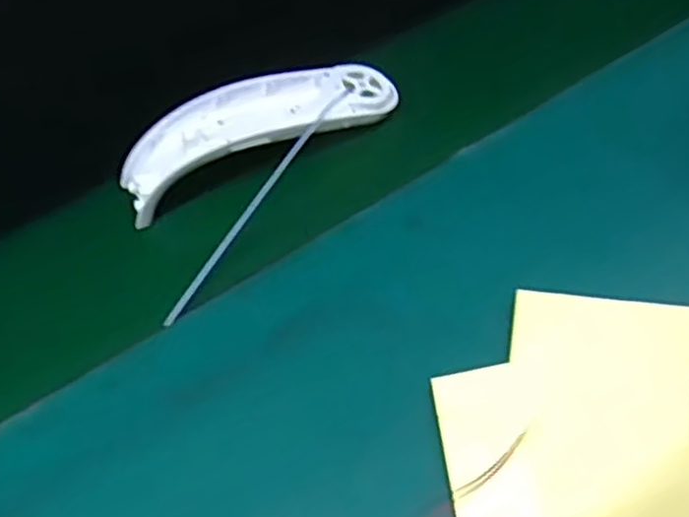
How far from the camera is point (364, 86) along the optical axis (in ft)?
1.64

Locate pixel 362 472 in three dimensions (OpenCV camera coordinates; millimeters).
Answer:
(11, 115, 381)

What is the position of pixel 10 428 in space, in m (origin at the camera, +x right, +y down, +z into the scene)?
(-0.179, 0.092, 0.412)

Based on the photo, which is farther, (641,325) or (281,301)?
(281,301)

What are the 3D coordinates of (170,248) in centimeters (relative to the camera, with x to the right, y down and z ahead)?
(-11.6, -0.7, 49.4)

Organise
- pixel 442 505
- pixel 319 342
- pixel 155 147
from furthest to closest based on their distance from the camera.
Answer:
pixel 155 147
pixel 319 342
pixel 442 505

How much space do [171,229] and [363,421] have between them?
19.6 cm

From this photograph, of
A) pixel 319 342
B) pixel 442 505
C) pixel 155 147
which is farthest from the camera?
pixel 155 147

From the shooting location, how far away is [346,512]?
0.37 m

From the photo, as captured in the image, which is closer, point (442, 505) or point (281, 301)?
point (442, 505)

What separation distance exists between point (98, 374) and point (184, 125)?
171 millimetres

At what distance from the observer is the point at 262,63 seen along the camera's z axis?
1408 mm

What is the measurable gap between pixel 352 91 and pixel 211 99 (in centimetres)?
9.7

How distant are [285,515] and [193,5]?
3.752ft

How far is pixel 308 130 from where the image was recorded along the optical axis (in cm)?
46.9

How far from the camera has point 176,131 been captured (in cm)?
48.6

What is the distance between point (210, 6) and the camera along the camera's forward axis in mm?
1332

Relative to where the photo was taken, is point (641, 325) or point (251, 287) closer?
point (641, 325)

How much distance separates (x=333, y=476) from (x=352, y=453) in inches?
0.61

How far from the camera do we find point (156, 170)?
49.0cm

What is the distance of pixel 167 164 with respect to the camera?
1.601ft

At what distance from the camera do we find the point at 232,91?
492 mm

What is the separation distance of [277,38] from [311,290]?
41.80 inches
